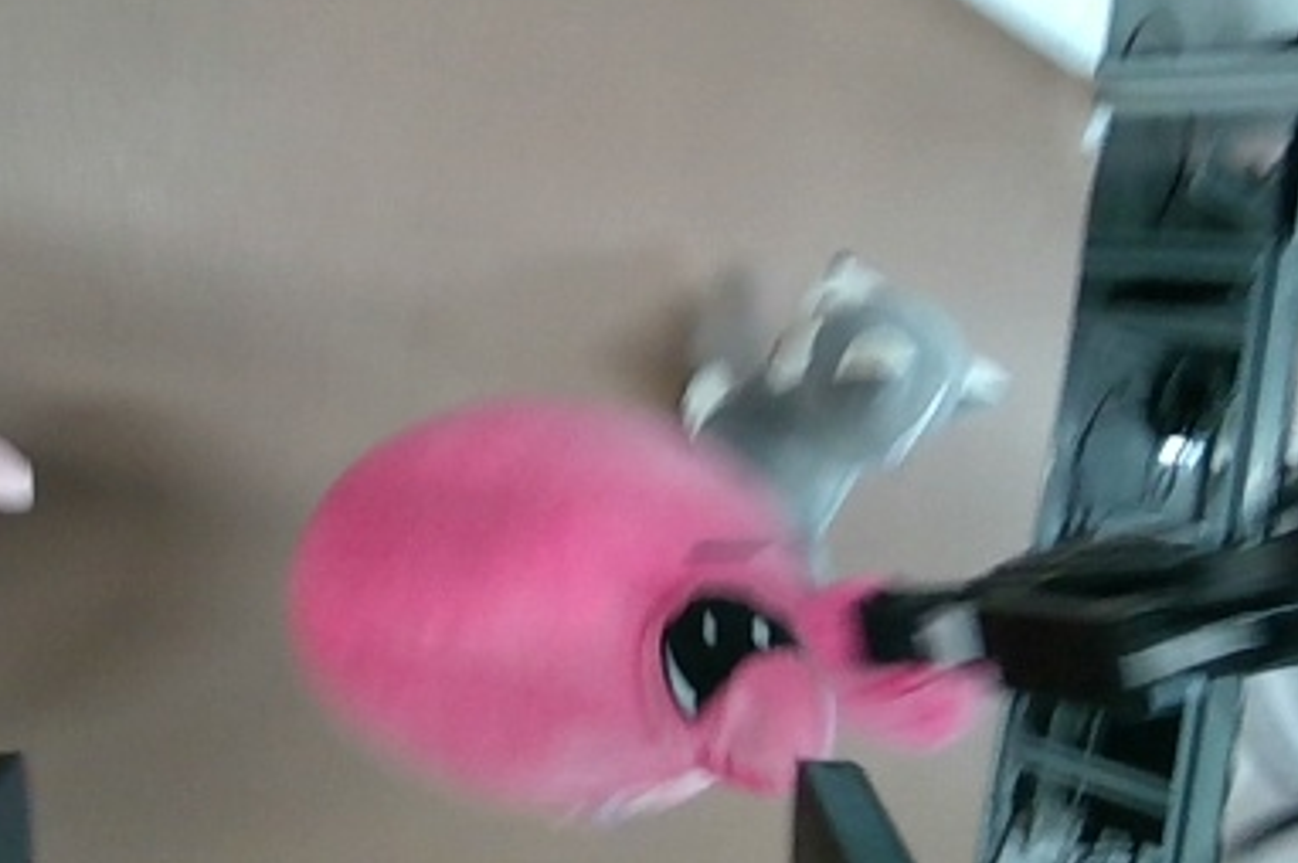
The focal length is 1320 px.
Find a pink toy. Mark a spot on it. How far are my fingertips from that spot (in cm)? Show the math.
Where the fingertips would meet: pixel (410, 838), depth: about 16.4 cm
Pink toy: pixel (562, 606), depth: about 39.7 cm
Ahead = object depth - fingertip depth = 39.7 - 16.4 = 23.3 cm
Right of the fingertips: about 3.1 cm
Down from the fingertips: about 1.8 cm
Straight-line distance = sqrt(ahead^2 + right^2 + down^2) = sqrt(23.3^2 + 3.1^2 + 1.8^2) = 23.6 cm
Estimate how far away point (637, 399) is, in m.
0.854
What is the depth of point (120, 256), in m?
0.610
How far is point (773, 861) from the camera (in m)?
1.006
